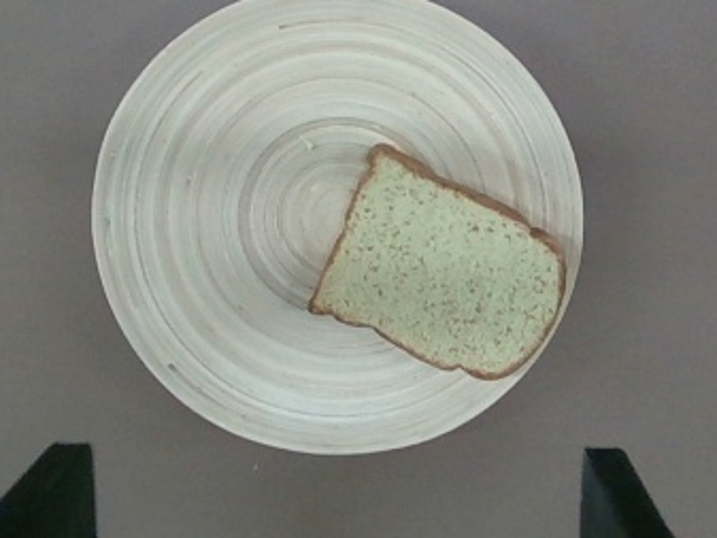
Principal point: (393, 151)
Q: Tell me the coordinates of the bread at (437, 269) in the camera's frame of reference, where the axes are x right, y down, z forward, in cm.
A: (2.7, 7.2, 50.7)
